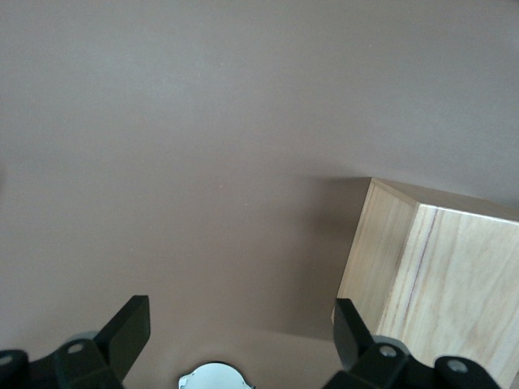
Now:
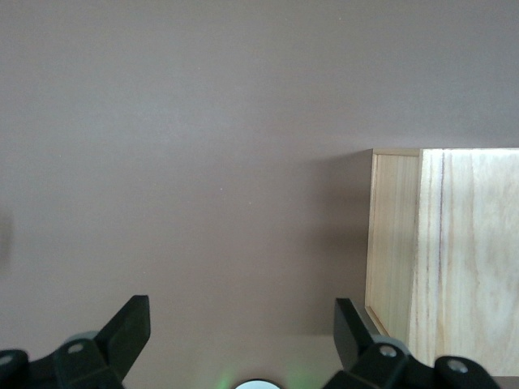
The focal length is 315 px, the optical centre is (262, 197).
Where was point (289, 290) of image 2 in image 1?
[265, 290]
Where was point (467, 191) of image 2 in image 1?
[448, 247]
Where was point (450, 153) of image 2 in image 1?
[442, 211]
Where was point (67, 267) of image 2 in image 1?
[55, 231]
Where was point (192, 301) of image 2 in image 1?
[173, 283]
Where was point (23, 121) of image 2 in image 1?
[30, 77]
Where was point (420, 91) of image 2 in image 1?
[428, 132]
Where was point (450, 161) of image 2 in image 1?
[440, 219]
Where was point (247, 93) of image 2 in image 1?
[265, 99]
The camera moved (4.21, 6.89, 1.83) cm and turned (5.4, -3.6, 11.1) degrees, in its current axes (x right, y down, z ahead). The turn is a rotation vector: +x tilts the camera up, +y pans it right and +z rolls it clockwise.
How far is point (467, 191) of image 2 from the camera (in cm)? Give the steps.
Same point in image 1: (448, 247)
Lens distortion: small
Without the rotation = (448, 247) rotated by (-5.4, 3.6, -11.1) degrees = (488, 239)
Parallax in y = 239 − 191 = 48 px
Pixels from centre = 239 − 197 = 42 px
Depth = (focal length × move down − pixels from centre × move ahead) / parallax = (315 × 6.89 − 42 × 1.83) / 48 = (2170.35 − 76.86) / 48 = 2093.49 / 48 = 43.6 cm
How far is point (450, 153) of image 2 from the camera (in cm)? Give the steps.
Same point in image 1: (442, 211)
Lens distortion: small
Without the rotation = (442, 211) rotated by (-5.4, 3.6, -11.1) degrees = (472, 203)
Parallax in y = 203 − 153 = 50 px
Pixels from centre = 203 − 197 = 6 px
Depth = (focal length × move down − pixels from centre × move ahead) / parallax = (315 × 6.89 − 6 × 1.83) / 50 = (2170.35 − 10.98) / 50 = 2159.37 / 50 = 43.2 cm
